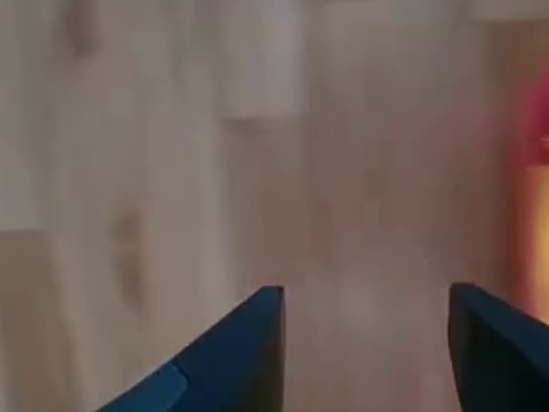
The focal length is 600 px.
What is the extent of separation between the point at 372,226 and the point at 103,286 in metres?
0.138

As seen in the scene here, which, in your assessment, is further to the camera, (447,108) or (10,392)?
(10,392)

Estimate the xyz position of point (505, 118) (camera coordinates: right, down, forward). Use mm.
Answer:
(105, -40, 263)

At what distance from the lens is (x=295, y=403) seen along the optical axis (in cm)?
29.0

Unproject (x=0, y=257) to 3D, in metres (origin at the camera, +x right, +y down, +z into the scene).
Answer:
(-0.140, 0.026, 0.313)

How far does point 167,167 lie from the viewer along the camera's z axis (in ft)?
0.964

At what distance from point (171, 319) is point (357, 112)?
0.448 ft

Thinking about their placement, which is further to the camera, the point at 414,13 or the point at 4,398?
the point at 4,398

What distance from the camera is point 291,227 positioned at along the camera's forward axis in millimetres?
285

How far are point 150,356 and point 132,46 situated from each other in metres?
0.153

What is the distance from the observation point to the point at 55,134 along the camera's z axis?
0.993ft

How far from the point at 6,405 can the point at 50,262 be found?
81 mm

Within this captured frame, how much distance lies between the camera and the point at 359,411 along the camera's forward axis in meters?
0.285

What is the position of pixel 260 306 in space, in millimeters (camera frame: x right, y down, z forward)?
(-2, 16, 95)

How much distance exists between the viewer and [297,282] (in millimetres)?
286

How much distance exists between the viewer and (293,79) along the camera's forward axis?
28.0 centimetres

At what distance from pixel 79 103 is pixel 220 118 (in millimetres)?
72

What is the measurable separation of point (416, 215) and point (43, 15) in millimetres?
207

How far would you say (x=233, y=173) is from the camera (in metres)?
0.288

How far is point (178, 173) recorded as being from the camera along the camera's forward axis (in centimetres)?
29.3
